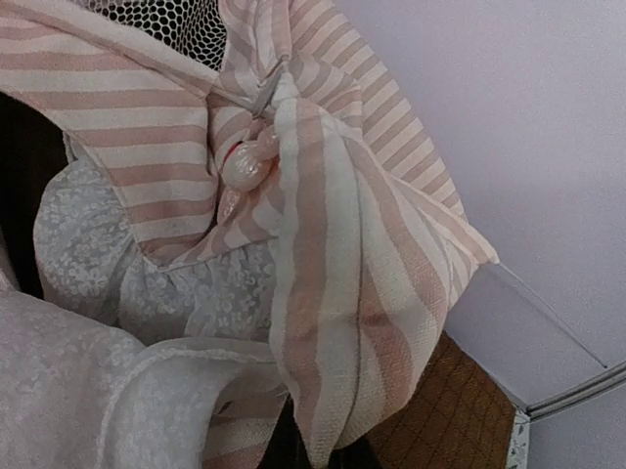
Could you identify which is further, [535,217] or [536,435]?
[536,435]

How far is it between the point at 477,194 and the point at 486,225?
49 millimetres

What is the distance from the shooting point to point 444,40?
0.332m

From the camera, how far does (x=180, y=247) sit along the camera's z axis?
17.5 cm

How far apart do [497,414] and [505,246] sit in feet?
0.940

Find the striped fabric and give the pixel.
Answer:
(324,245)

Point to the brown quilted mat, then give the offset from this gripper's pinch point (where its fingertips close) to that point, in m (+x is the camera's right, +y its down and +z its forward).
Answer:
[450,410], offset (0.191, 0.200, 0.306)

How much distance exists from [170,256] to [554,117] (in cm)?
42.9

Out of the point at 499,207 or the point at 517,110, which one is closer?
the point at 517,110

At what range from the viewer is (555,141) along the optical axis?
332 millimetres

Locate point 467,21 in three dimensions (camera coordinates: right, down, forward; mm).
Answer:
(178, -248, 308)

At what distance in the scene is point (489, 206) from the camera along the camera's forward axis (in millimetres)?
415

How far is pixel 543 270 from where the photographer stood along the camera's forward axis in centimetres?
42.1

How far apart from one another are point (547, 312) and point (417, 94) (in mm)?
404

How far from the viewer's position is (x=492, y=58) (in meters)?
0.319

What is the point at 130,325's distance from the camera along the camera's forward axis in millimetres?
160

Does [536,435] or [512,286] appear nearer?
[512,286]

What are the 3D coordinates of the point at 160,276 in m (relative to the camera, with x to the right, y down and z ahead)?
(-0.084, 0.024, 0.169)

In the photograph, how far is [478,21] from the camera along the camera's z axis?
0.302 m
